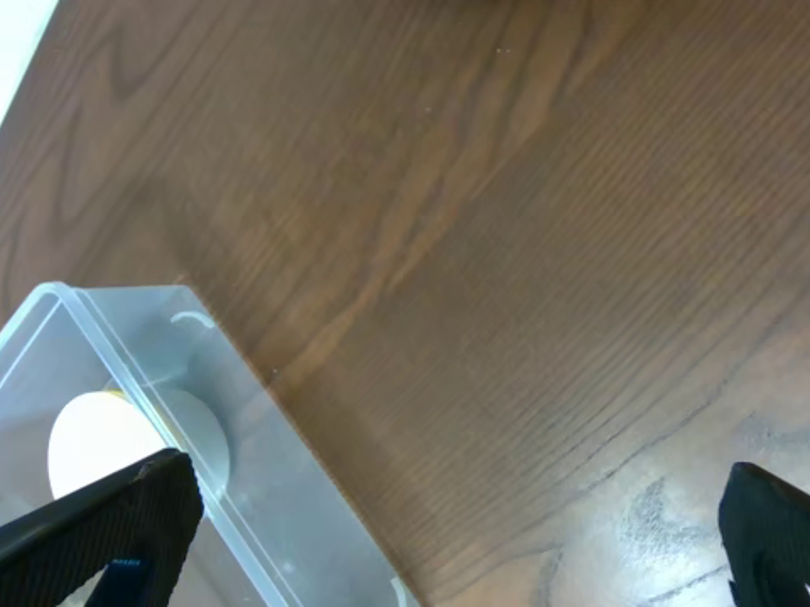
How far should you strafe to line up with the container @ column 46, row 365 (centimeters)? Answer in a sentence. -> The left/right gap between the gripper fingers and the container @ column 46, row 365 measures 27.3 cm left.
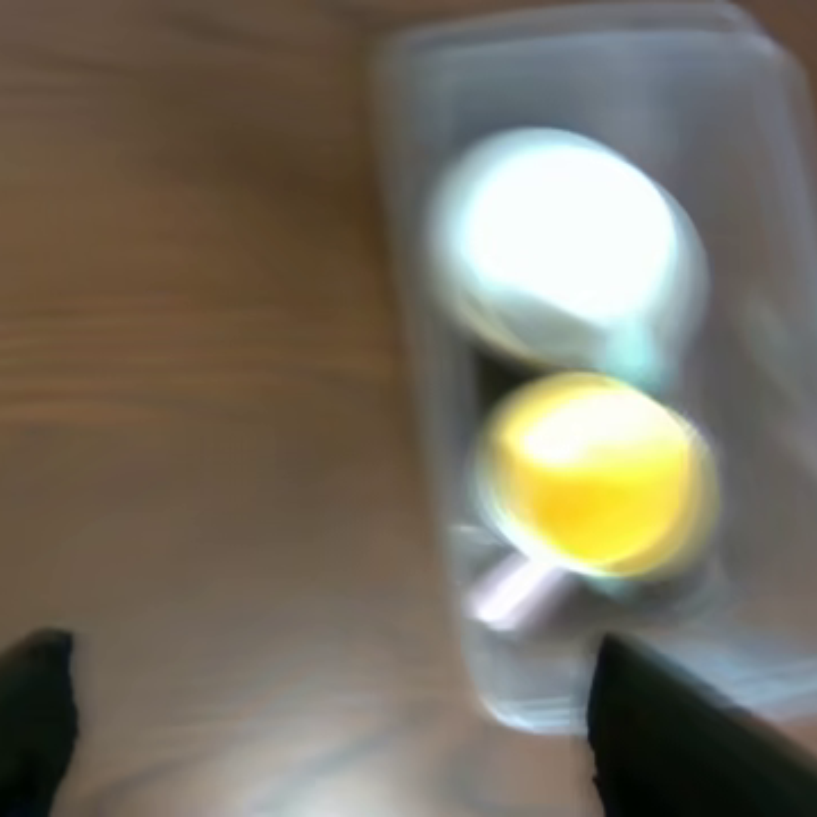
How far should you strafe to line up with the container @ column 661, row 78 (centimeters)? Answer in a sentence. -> The left/right gap between the gripper fingers and the container @ column 661, row 78 measures 18.3 cm right.
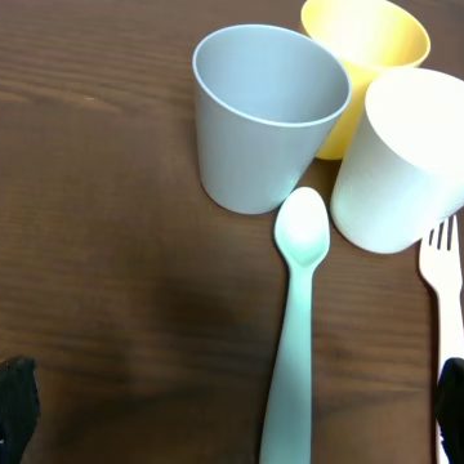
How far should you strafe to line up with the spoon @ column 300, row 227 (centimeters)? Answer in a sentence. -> The left/right gap between the gripper fingers and the spoon @ column 300, row 227 measures 4.2 cm right.
